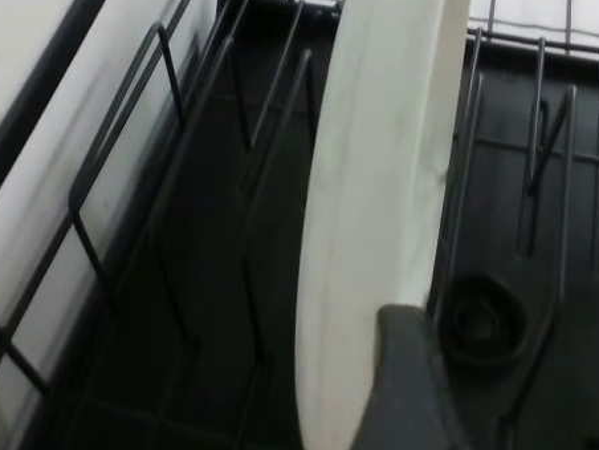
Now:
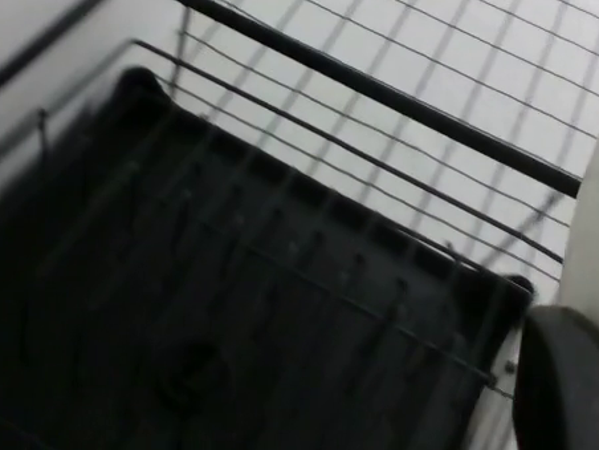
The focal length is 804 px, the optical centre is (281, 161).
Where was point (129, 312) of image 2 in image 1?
hidden
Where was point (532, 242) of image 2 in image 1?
out of view
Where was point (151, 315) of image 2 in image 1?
hidden
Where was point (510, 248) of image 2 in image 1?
out of view
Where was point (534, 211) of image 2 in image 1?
out of view
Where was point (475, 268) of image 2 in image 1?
out of view
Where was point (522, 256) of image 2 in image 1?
out of view
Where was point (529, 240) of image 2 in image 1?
out of view
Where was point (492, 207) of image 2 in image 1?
out of view
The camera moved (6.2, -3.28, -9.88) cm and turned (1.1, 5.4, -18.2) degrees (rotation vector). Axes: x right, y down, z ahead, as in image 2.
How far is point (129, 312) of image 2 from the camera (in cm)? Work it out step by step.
Same point in image 1: hidden, so can't triangulate
Depth by eye ≈ 44.7 cm
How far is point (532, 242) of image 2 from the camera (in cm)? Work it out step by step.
Same point in image 1: out of view, so can't triangulate
Depth by eye ≈ 54.6 cm
